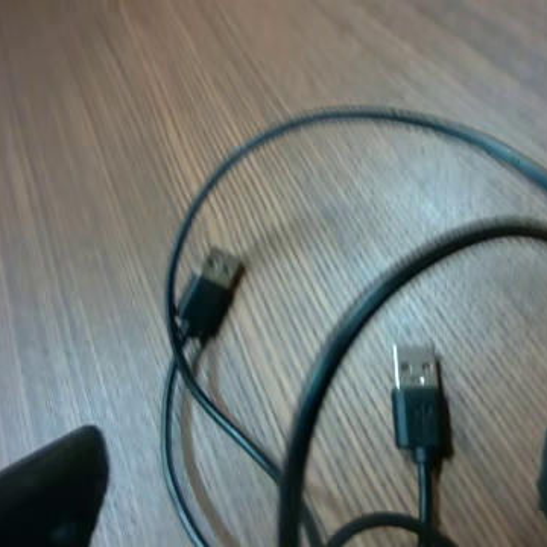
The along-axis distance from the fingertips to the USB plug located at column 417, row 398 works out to 3.9 centimeters.
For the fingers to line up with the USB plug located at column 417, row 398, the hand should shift 2.4 centimeters to the right.
